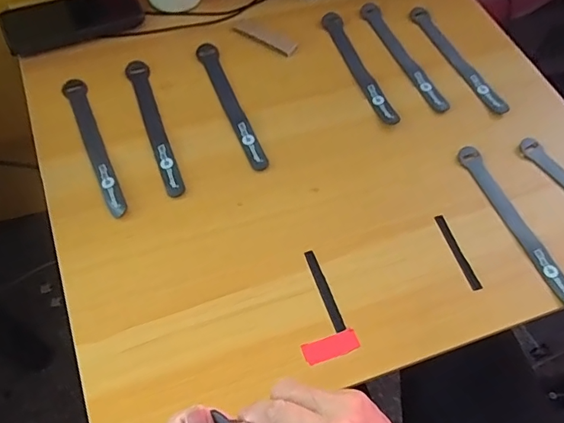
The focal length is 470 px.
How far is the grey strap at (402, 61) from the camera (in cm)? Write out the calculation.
Edge pixels: (364, 4), (445, 111)
Actual size ≈ 16.6 cm
Size in the image = sqrt((445 - 364)^2 + (111 - 4)^2) = 134 px
Distance from the camera = focal length * actual size / size in the image = 470 * 16.6 / 134 = 58.2 cm
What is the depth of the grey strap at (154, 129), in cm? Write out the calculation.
Edge pixels: (133, 60), (180, 196)
Actual size ≈ 15.6 cm
Size in the image = sqrt((180 - 133)^2 + (196 - 60)^2) = 144 px
Distance from the camera = focal length * actual size / size in the image = 470 * 15.6 / 144 = 50.9 cm
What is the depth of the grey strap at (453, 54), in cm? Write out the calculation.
Edge pixels: (413, 8), (504, 114)
Actual size ≈ 17.1 cm
Size in the image = sqrt((504 - 413)^2 + (114 - 8)^2) = 140 px
Distance from the camera = focal length * actual size / size in the image = 470 * 17.1 / 140 = 57.4 cm
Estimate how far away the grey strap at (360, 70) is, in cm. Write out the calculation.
Edge pixels: (326, 13), (392, 125)
Actual size ≈ 15.6 cm
Size in the image = sqrt((392 - 326)^2 + (125 - 13)^2) = 130 px
Distance from the camera = focal length * actual size / size in the image = 470 * 15.6 / 130 = 56.4 cm
